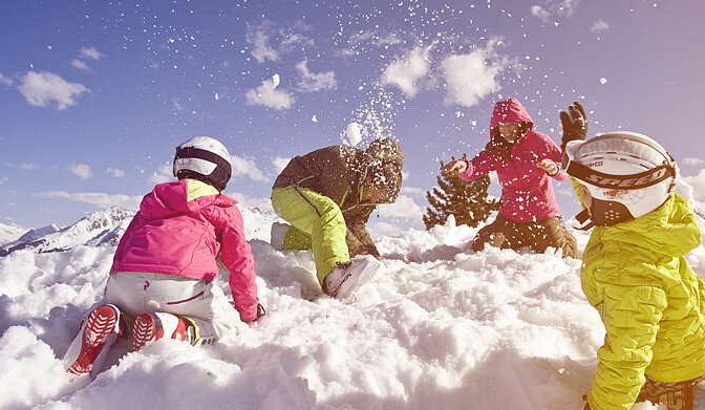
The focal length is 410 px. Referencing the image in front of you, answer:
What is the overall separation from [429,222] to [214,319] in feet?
62.0

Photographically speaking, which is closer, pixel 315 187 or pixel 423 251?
pixel 315 187

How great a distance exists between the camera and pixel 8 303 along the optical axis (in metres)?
3.03

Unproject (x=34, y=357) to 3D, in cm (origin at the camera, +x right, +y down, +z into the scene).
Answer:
(-138, 66, 187)

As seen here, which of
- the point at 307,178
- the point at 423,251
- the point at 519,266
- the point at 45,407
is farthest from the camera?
the point at 423,251

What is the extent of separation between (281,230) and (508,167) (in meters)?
3.02

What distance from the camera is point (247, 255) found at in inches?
112

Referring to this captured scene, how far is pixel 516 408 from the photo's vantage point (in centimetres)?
170

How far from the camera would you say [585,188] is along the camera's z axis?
5.78 ft

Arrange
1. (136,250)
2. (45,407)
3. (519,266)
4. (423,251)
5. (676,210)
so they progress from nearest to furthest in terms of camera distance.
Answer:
(45,407)
(676,210)
(136,250)
(519,266)
(423,251)

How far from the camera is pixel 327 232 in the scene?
3.68 metres

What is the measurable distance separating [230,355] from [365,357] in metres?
0.76

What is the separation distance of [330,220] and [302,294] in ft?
2.34

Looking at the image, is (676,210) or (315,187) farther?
(315,187)

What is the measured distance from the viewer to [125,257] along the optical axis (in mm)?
2454

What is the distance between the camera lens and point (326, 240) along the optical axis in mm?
3612

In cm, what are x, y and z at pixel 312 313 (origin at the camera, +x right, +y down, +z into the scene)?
(-27, 74, 278)

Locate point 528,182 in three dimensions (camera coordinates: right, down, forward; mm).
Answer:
(2237, -278, 4992)

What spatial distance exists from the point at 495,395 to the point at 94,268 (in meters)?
3.89

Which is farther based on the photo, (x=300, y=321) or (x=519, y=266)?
(x=519, y=266)

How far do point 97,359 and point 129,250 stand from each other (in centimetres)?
63

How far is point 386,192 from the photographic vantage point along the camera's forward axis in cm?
467

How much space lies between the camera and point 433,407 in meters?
1.73
